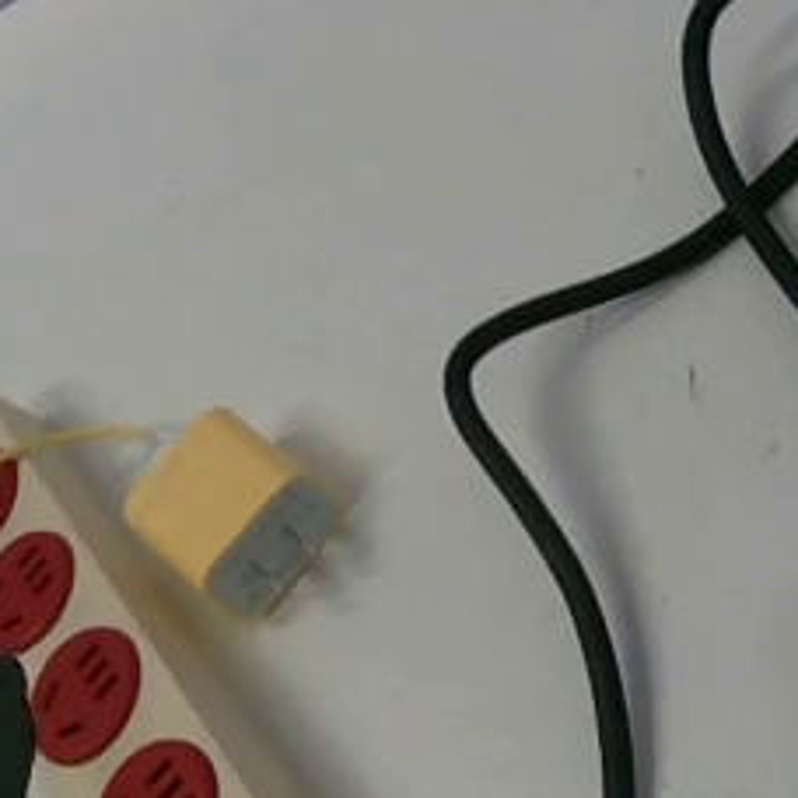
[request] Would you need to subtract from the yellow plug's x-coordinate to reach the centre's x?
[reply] no
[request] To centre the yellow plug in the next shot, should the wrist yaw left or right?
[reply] left
